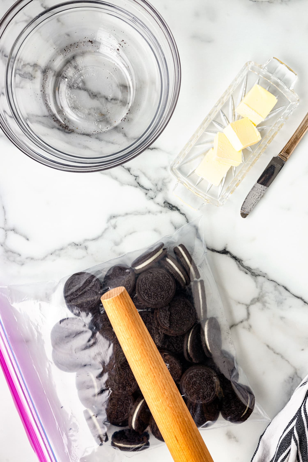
(1) how long the cut glass butter dish near x=221, y=120 in real life
Report lengths in millimeters. A rough figure will do. Spell it out.
Solution: one hundred ninety millimetres
(2) would the chocolate sandwich cookie near x=82, y=293 be more than 30 millimetres across
(yes/no)
Solution: yes
(3) Camera-to-chocolate sandwich cookie near x=82, y=293 range in millimeters? A rough figure will do. Spell it out.
Solution: four hundred fifty-five millimetres
(4) Say the depth of the butter pat near x=256, y=104. Report lengths in millimeters. A rough figure will do. Spell it out.
Solution: four hundred sixty-seven millimetres
